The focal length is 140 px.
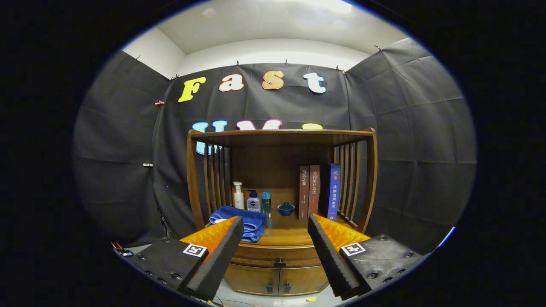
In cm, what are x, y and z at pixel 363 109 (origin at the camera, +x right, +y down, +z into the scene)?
(80.6, -52.7, 104.0)

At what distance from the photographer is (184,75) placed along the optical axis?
1008 millimetres

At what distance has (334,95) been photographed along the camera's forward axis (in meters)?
1.127

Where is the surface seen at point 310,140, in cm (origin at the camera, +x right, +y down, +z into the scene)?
(12.5, -7.8, 49.4)

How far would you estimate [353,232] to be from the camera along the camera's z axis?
8.6cm

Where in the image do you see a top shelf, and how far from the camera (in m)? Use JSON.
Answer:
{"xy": [281, 133], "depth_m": 0.358}

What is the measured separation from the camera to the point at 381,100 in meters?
0.827

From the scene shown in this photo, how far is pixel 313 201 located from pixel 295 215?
5.21 inches

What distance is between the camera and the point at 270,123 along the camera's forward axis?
3.543ft

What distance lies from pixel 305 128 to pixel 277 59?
104.4 centimetres

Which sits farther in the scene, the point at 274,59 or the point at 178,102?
the point at 274,59

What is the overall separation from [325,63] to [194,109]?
157.1cm

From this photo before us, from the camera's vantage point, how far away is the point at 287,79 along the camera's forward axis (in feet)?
3.714

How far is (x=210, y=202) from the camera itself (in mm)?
455

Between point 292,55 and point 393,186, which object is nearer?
point 393,186

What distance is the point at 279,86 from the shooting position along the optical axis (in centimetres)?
111.9

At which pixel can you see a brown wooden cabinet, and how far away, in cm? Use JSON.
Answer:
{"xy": [281, 178], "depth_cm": 69.6}

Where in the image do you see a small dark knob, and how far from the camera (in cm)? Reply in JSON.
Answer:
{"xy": [279, 263], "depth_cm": 33.3}

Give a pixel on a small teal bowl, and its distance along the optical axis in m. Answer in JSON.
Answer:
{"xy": [286, 209], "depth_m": 0.570}

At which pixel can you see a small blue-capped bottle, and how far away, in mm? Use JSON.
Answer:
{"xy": [253, 201], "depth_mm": 587}

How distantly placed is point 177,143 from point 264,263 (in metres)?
1.183

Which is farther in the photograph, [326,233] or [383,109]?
[383,109]

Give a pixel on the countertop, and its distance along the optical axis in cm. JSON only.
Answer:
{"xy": [286, 235], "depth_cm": 41.0}
